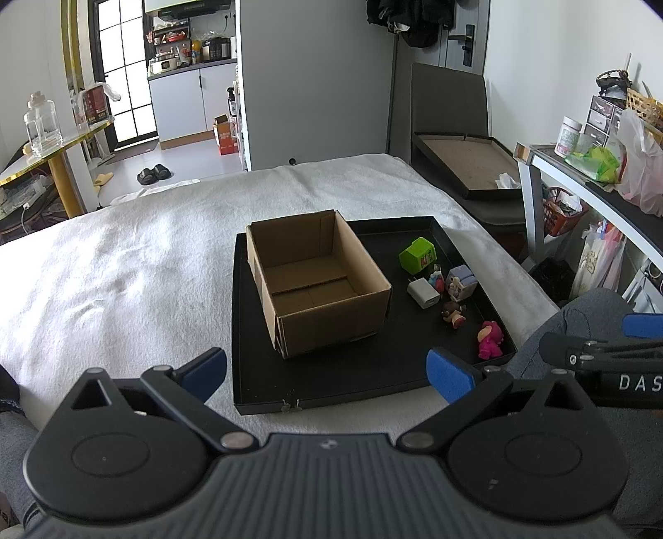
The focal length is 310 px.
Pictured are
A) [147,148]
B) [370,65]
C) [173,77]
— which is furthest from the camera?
[147,148]

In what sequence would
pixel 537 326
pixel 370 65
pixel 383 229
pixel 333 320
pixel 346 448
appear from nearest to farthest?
1. pixel 346 448
2. pixel 333 320
3. pixel 537 326
4. pixel 383 229
5. pixel 370 65

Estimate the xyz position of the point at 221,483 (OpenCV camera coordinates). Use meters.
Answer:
(-0.019, 0.038, 0.045)

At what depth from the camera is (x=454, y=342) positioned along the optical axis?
42.7 cm

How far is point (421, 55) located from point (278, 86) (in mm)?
801

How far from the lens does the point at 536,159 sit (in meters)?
0.482

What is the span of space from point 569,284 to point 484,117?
28.70 inches

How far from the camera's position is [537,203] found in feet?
1.972

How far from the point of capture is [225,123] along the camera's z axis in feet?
6.655

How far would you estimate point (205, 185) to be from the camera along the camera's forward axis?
32.07 inches

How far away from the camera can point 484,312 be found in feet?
1.504

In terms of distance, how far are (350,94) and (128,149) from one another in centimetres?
243.0

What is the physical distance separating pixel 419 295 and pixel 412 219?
0.652 feet

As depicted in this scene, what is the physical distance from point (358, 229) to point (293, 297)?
20.5cm

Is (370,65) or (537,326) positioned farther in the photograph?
(370,65)

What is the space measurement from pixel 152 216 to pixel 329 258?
0.507m

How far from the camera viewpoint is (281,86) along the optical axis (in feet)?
4.789

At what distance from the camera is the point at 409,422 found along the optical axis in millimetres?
341

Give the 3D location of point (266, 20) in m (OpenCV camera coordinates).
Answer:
(-0.318, -1.324, 1.175)

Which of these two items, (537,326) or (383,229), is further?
(383,229)

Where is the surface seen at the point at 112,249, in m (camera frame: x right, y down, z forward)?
(-0.509, -0.061, 0.601)

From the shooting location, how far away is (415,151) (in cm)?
96.3

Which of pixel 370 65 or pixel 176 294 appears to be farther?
pixel 370 65
